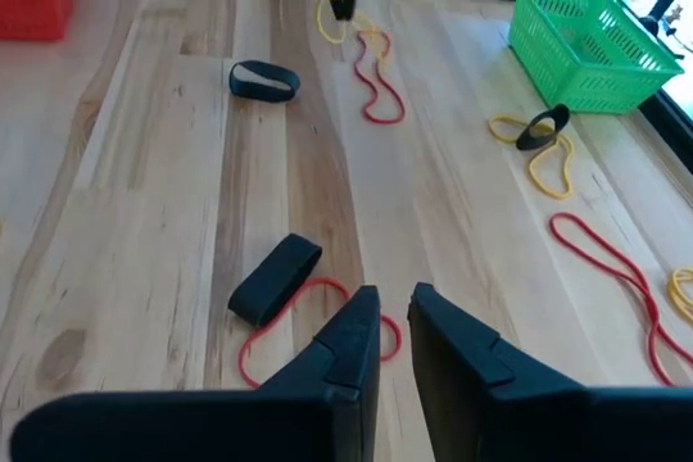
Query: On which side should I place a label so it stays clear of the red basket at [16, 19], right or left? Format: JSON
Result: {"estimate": "right"}
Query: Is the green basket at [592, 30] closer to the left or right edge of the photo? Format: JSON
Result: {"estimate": "right"}
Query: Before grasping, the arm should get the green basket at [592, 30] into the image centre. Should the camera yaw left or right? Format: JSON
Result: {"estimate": "right"}
